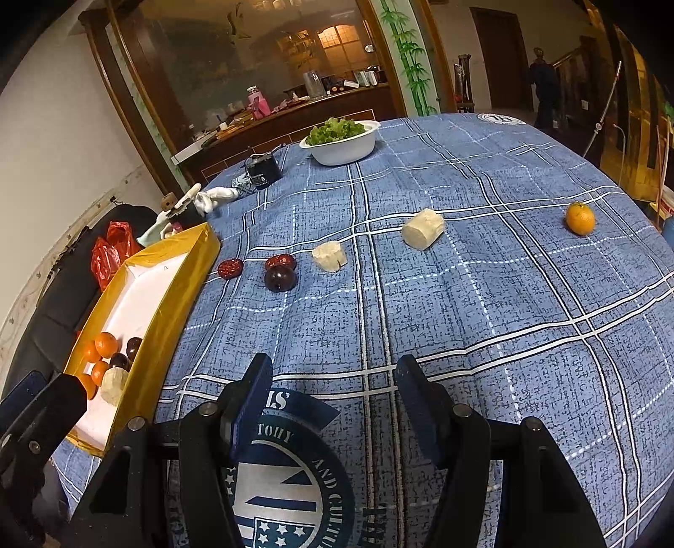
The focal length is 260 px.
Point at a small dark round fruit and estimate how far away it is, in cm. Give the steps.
Position in the image: (279, 278)
Opposite edges: (264, 280), (296, 276)
Apparent span = sqrt((296 - 264)^2 + (280 - 276)^2) = 32 px
True span ≈ 3.0 cm
Depth = focal length * true span / apparent span = 260 * 3.0 / 32 = 24.4 cm
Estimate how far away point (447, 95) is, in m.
0.867
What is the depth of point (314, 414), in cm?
14.6
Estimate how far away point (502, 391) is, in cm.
11.6
